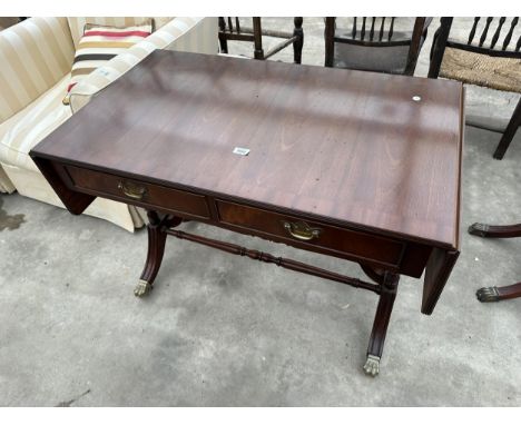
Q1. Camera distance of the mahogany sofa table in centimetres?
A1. 107 centimetres

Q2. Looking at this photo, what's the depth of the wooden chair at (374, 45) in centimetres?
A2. 173 centimetres

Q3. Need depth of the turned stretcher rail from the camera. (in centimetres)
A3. 143 centimetres

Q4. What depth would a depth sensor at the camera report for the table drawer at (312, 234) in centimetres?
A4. 104 centimetres

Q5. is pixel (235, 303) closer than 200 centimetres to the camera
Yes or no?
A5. yes

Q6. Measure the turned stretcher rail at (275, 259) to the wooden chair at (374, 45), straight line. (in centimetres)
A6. 88 centimetres

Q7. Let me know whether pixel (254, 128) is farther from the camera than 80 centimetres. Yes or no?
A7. yes

